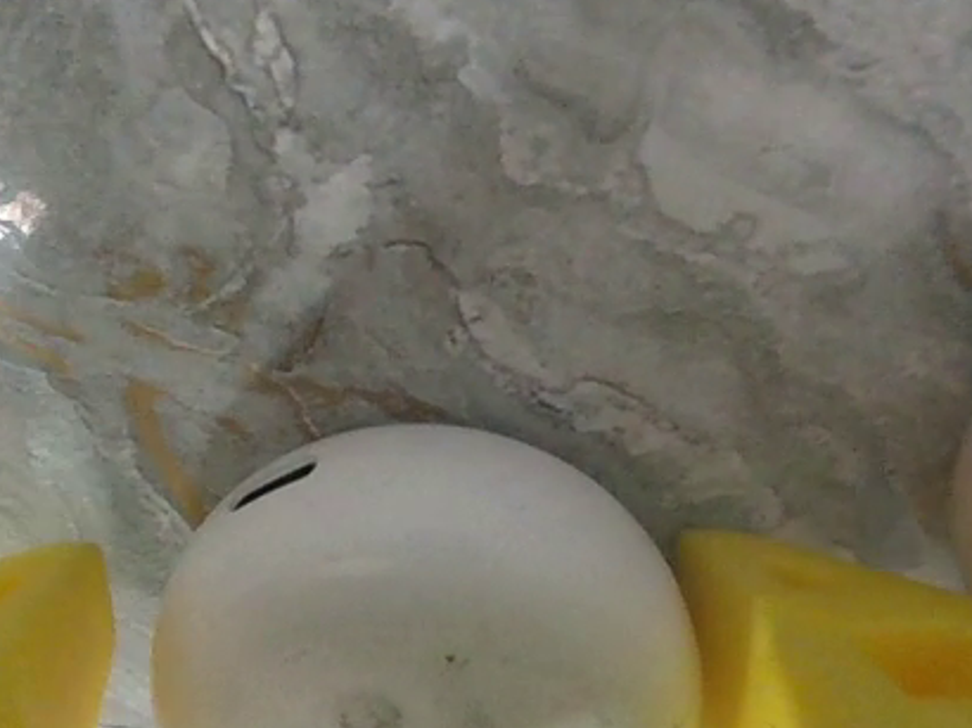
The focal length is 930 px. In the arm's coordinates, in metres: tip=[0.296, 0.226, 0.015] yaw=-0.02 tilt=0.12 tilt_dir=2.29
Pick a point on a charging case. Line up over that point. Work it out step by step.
Charging case: pixel (425, 622)
Where the gripper would land: (390, 581)
Offset right in the picture ~ 0.005 m
Offset up in the picture ~ 0.011 m, ignoring height (the point only appears below the landing spot because of the viewpoint)
Picture right, in the arm's axes = (cos(yaw), sin(yaw)) = (cos(-0.02), sin(-0.02)) = (1.000, -0.020)
Picture up, in the arm's axes = (-sin(yaw), cos(yaw)) = (0.020, 1.000)
Move = offset right * picture right + offset up * picture up = 0.005 * (1.000, -0.020) + 0.011 * (0.020, 1.000) = (0.005, 0.011) m
Target = tip + move = (0.296, 0.226) + (0.005, 0.011) = (0.301, 0.237) m
Length of the move = sqrt(0.005**2 + 0.011**2) = 0.012 m
Lined up before moving (within 0.02 m)? 0.012 < 0.02, so yes
